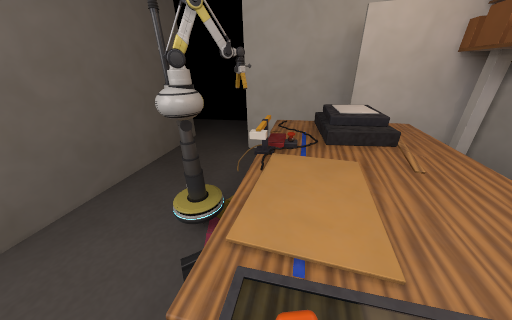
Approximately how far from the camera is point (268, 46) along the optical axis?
2.81 metres

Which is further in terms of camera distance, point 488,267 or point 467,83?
point 467,83

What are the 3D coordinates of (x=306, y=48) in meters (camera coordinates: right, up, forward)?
(0.723, 1.597, 2.715)

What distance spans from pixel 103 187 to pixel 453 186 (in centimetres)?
325.0

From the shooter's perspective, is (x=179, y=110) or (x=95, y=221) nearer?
(x=179, y=110)

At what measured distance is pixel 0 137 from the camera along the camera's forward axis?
1.53 meters

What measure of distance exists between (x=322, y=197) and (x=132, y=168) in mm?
2847

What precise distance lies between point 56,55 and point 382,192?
295.0cm

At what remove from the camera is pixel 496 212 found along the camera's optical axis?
0.78 m

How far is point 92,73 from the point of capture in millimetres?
2158

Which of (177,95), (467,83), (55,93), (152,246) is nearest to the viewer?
(177,95)

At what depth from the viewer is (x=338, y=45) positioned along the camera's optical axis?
8.573ft

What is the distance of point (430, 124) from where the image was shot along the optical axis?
2366 millimetres

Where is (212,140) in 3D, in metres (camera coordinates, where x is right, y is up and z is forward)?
(-0.924, 0.414, 4.027)

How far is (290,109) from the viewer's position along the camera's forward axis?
123.10 inches

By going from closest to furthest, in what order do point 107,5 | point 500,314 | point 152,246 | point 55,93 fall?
point 500,314, point 152,246, point 55,93, point 107,5

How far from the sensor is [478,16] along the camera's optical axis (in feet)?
5.93

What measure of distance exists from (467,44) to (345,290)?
9.164 feet

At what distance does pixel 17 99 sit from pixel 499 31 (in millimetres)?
4116

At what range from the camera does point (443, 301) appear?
494 mm

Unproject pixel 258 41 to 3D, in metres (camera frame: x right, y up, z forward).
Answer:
(0.037, 1.762, 2.818)

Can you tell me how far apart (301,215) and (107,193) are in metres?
2.57

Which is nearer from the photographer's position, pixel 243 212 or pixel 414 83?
pixel 243 212
